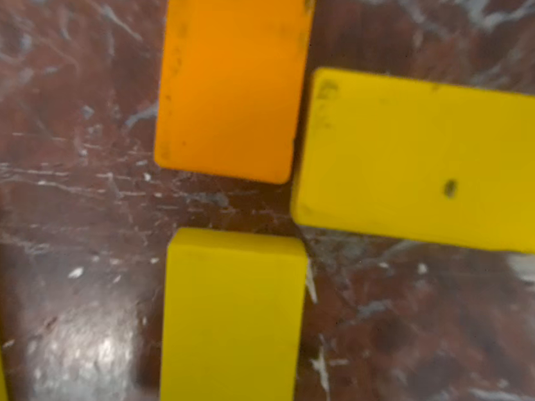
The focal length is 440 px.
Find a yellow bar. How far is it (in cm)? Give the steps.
Pixel: (234, 294)
Endpoints: (162, 367), (294, 380)
Apparent size = √((294 - 162)² + (380 - 367)²) = 133 px
True size ≈ 2.9 cm
Depth = focal length · true size / apparent size = 440 · 2.9 / 133 = 9.6 cm
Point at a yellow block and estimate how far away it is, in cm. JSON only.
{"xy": [435, 163], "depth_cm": 8.7}
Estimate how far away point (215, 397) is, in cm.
9.7
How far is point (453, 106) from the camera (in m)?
0.085
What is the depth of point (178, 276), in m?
0.093
